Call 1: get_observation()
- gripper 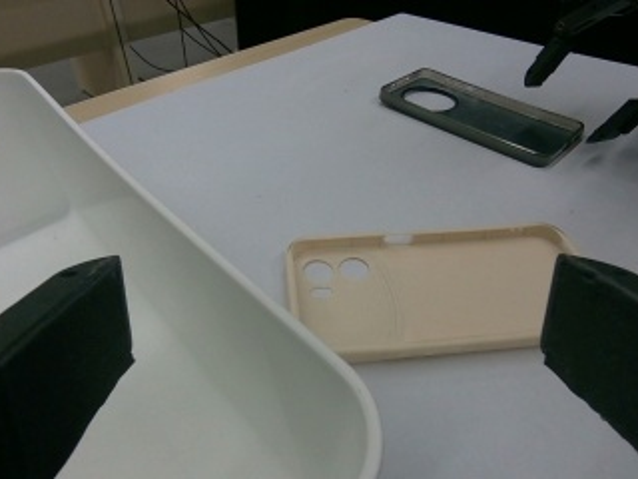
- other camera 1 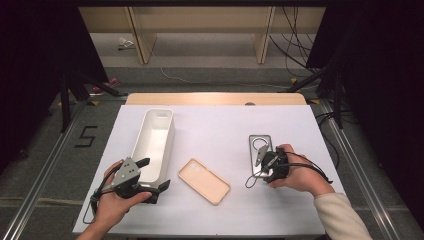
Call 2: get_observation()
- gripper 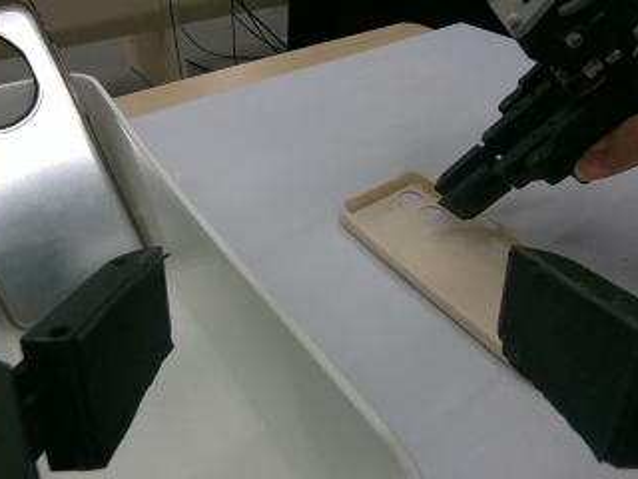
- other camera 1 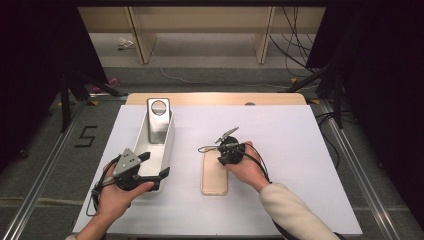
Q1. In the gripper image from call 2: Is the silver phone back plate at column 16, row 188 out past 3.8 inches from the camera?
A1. Yes

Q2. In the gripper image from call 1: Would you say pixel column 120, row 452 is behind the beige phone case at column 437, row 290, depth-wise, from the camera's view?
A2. No

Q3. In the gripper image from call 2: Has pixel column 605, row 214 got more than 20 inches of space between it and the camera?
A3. No

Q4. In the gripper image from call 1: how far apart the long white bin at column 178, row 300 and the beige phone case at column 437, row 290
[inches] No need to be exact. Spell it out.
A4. Six inches

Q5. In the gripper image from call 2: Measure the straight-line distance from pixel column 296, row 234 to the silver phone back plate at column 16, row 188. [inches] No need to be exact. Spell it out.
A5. Six inches

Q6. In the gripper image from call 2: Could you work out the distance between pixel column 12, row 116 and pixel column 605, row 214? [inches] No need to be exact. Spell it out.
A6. Sixteen inches

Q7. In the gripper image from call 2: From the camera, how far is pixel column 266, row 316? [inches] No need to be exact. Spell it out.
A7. Five inches

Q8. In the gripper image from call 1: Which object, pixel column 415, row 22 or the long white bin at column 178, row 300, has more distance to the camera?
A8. Pixel column 415, row 22

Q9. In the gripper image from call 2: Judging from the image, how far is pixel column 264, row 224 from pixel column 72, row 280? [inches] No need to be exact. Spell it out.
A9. Five inches

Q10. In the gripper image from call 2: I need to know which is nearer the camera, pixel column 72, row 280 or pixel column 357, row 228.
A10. Pixel column 72, row 280

